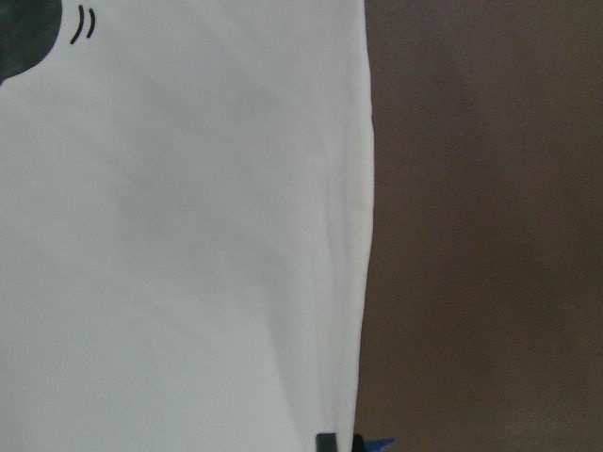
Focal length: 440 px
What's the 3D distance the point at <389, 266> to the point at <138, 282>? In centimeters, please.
13.3
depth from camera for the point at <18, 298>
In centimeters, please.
24.6
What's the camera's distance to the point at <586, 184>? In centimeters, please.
20.1
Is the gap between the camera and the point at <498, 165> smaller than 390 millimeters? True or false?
true
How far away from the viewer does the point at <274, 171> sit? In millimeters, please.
224
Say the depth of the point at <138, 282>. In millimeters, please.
235
